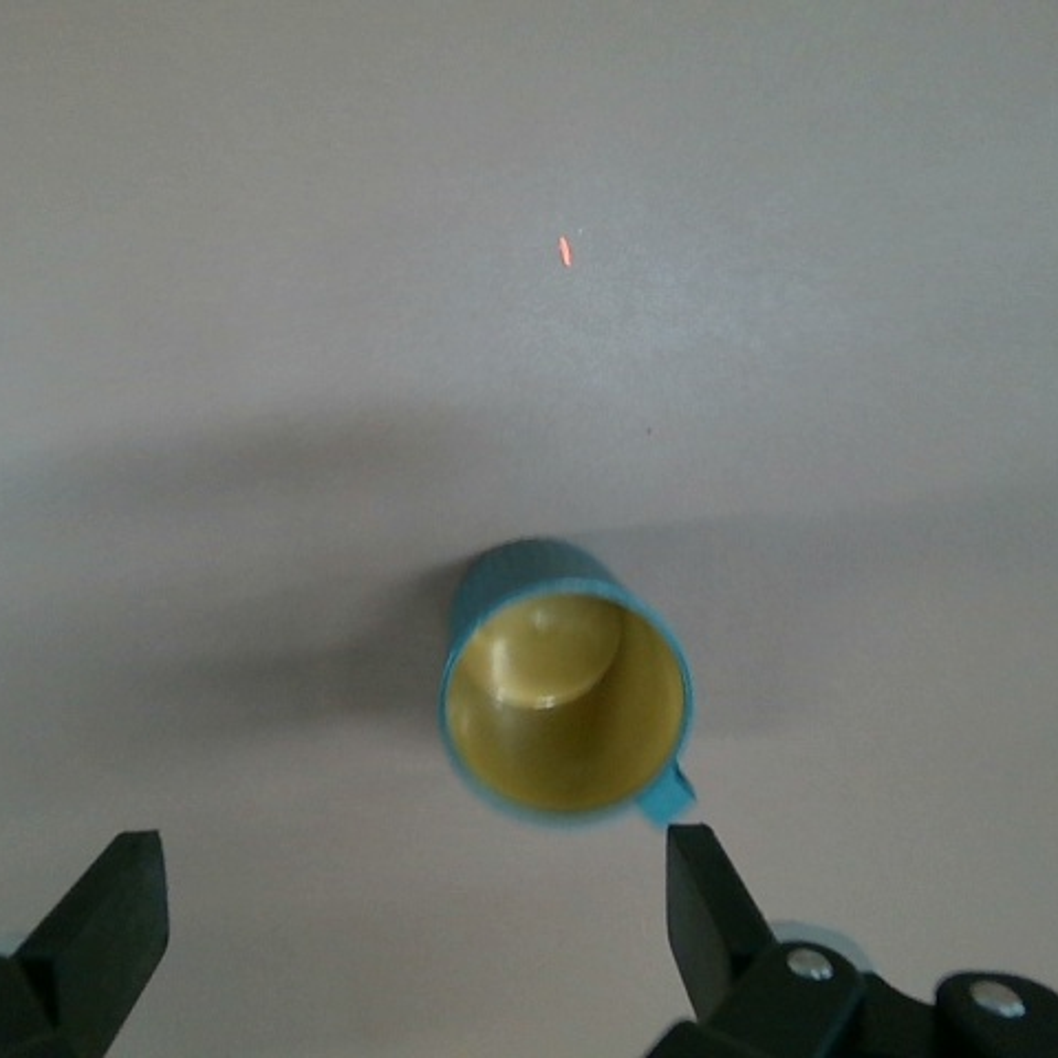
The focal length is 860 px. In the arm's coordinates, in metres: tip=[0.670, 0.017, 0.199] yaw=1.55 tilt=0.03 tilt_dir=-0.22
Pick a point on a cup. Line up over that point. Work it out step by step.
Cup: pixel (567, 682)
Going straight down, the gripper lands at: (445, 603)
Gap right in the image ≈ 0.053 m
Gap up in the image ≈ -0.035 m
Image right, in the arm's axes = (cos(yaw), sin(yaw)) = (cos(1.55), sin(1.55)) = (0.021, 1.000)
Image up, in the arm's axes = (-sin(yaw), cos(yaw)) = (-1.000, 0.021)
Move = gap right × image right + gap up × image up = 0.053 × (0.021, 1.000) + (-0.035) × (-1.000, 0.021) = (0.036, 0.052) m
Goal = tip + move = (0.670, 0.017) + (0.036, 0.052) = (0.706, 0.069) m
Length of the move = √(0.036² + 0.052²) = 0.063 m
Lined up before moving (within 0.02 m)? 0.063 ≥ 0.02, so no
